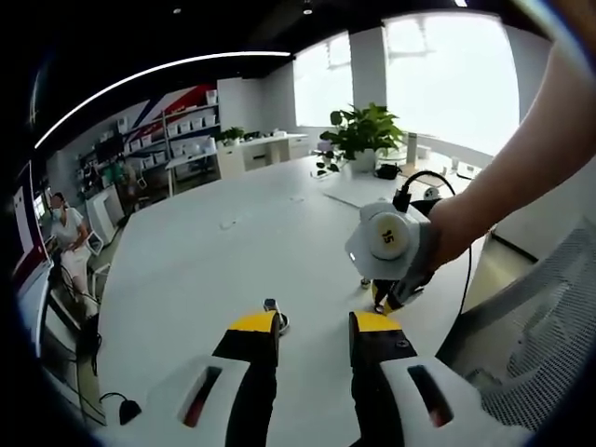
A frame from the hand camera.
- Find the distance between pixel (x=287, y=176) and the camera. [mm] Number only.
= 978
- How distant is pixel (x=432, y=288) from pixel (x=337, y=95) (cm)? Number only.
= 369.0
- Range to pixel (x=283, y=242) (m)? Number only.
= 0.480
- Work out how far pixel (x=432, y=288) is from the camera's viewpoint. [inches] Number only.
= 12.4
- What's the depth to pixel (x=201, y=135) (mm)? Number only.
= 4256
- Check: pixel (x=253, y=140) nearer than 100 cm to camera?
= no
